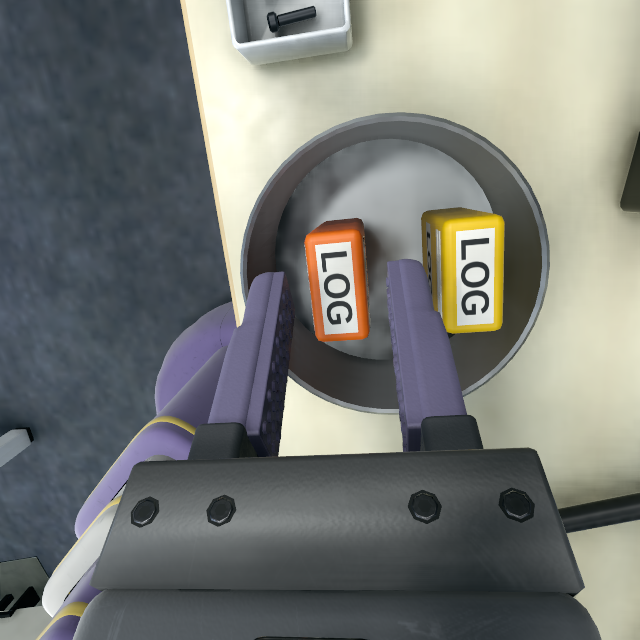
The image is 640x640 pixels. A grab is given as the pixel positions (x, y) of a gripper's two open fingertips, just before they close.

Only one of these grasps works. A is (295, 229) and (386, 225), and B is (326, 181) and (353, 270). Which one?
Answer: A

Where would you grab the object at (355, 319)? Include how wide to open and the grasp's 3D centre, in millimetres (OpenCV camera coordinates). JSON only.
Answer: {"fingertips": [[291, 275], [395, 270]], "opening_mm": 43, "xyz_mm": [9, -20, 173]}

